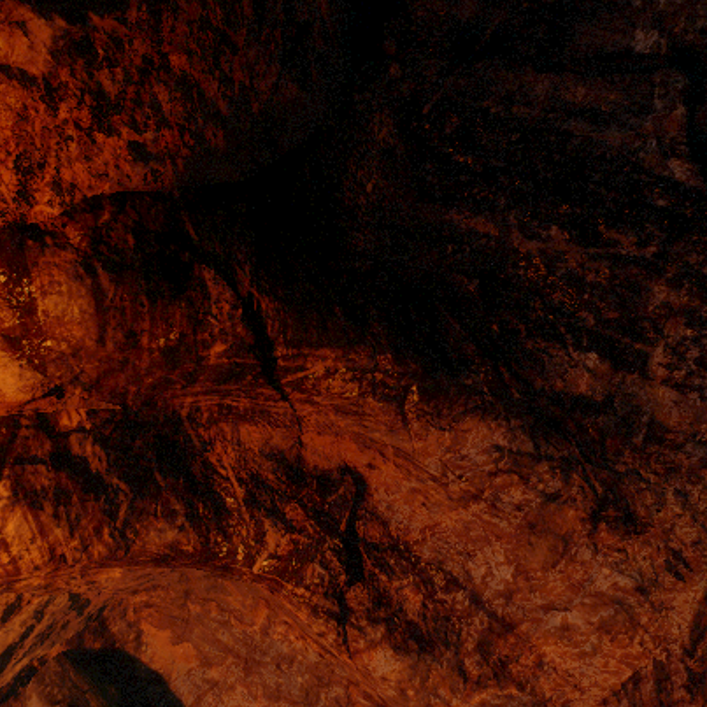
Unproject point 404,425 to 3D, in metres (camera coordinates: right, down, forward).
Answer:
(0.20, 0.30, 2.49)

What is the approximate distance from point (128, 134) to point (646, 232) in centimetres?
205

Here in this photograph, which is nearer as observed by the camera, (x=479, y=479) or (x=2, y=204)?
(x=2, y=204)

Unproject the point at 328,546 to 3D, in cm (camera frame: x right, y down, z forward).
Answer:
(-13, 87, 267)

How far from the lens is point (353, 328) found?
234 cm

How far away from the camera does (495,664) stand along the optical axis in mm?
2585

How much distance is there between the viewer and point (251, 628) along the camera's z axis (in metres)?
3.19

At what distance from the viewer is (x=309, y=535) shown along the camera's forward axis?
8.74ft

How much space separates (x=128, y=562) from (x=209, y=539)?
392 millimetres

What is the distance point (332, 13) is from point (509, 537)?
2.22 m

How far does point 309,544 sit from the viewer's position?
8.69 ft

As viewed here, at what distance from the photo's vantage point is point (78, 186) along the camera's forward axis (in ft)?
5.00

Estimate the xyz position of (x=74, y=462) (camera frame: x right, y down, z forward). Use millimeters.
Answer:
(-1121, 431, 2165)

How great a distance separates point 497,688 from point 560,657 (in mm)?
295

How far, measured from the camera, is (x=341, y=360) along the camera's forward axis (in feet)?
7.64

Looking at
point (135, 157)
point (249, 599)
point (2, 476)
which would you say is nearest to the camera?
point (135, 157)

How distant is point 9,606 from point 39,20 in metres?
2.60

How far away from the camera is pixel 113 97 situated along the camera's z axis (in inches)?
58.0

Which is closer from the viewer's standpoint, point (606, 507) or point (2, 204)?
point (2, 204)

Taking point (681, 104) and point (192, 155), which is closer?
point (192, 155)

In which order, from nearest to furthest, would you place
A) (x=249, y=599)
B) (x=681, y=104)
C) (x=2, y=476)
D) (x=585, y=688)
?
(x=2, y=476) < (x=681, y=104) < (x=585, y=688) < (x=249, y=599)

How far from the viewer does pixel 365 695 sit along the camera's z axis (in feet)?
9.45

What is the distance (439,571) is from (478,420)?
0.75 m
